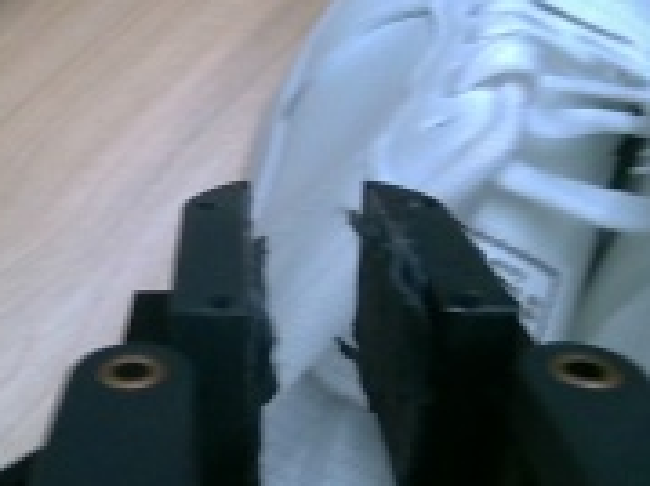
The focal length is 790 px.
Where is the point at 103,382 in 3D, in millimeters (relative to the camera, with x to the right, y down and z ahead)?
(-20, 13, 71)

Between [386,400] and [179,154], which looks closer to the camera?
[386,400]

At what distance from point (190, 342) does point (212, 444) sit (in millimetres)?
11

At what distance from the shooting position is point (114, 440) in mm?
63

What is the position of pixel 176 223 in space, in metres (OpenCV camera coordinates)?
(-0.043, -0.006, 0.223)

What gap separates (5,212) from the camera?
0.683 feet

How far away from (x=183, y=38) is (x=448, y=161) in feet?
0.39

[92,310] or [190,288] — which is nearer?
[190,288]

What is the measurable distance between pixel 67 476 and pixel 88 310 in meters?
0.15

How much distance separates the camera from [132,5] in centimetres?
25.2

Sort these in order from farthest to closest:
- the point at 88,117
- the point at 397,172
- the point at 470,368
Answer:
the point at 88,117 → the point at 397,172 → the point at 470,368

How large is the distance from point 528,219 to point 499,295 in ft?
0.33

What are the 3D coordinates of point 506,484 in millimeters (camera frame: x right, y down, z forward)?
(18, 24, 81)

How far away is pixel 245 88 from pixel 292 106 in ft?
0.10

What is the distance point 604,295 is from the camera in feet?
0.61

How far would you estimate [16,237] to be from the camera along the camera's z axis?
206 millimetres

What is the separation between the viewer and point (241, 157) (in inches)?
9.44

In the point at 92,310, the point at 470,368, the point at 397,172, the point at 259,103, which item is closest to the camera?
the point at 470,368

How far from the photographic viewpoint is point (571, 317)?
188 mm

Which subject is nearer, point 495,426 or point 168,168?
point 495,426

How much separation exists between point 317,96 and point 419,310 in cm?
14.2

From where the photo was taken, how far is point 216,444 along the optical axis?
8.0cm

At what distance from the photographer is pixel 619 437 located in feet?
0.22
